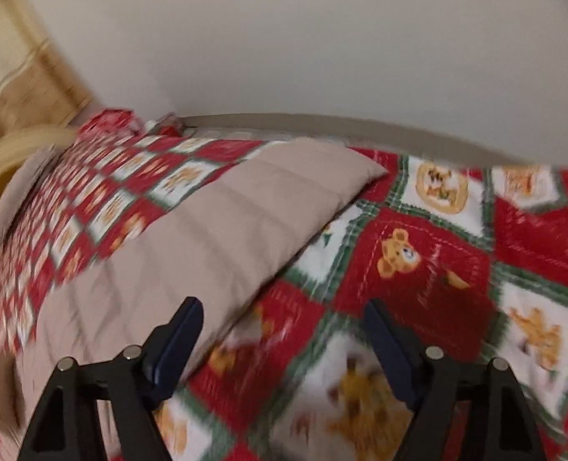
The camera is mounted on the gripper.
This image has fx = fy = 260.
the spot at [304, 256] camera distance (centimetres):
15.8
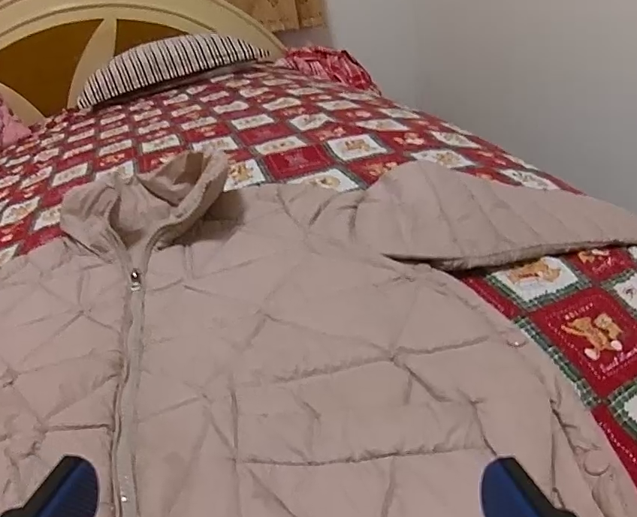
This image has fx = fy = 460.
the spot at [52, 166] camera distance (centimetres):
84.8
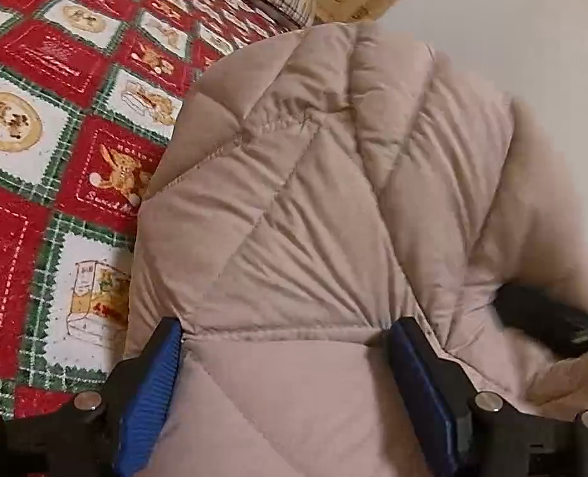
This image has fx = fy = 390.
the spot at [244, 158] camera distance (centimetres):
13.7
